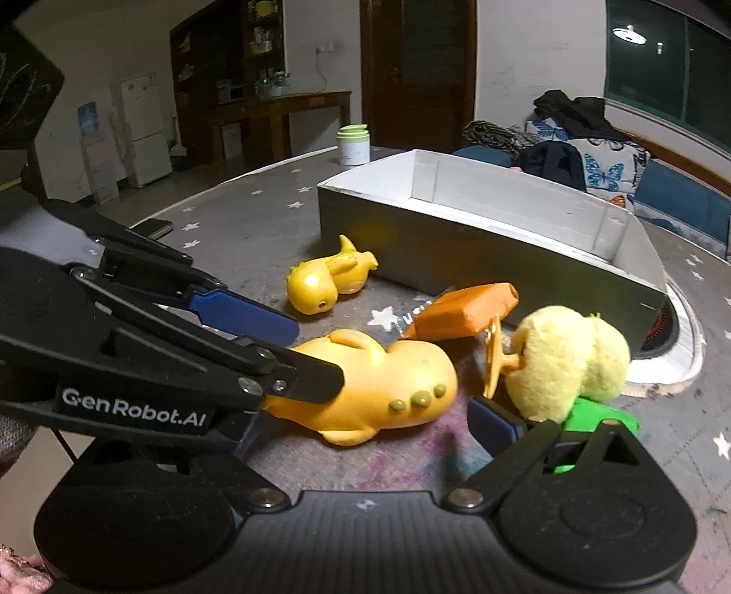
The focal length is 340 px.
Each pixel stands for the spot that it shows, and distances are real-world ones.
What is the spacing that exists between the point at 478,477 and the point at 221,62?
4667 mm

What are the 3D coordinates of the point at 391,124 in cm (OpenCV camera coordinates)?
(19.5, -148.2, 231.4)

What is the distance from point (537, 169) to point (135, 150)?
13.509 feet

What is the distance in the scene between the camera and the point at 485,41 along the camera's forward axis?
1444 mm

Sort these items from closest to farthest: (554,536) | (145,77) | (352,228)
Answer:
1. (554,536)
2. (352,228)
3. (145,77)

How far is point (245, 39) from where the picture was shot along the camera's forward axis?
7.870 ft

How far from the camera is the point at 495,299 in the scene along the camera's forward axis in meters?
0.188

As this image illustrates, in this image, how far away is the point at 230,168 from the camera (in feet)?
10.943

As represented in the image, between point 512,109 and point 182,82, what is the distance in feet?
13.428

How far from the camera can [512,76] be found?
1.489 m

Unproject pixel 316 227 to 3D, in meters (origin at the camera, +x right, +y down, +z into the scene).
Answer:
(-0.057, -0.101, 0.377)

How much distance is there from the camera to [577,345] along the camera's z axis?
0.494 ft

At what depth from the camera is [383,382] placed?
14.8 cm

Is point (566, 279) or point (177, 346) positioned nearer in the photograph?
point (177, 346)

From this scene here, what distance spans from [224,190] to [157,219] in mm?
136

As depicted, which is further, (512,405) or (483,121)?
(483,121)

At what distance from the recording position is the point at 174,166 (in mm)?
3559

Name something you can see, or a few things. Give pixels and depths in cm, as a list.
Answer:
- yellow plush chick (567,357): 15.0 cm
- grey box (457,246): 22.7 cm
- green lid (353,132): 57.0 cm
- large yellow rubber toy (378,389): 14.8 cm
- orange packet (462,315): 18.0 cm
- smaller yellow toy (327,281): 23.7 cm
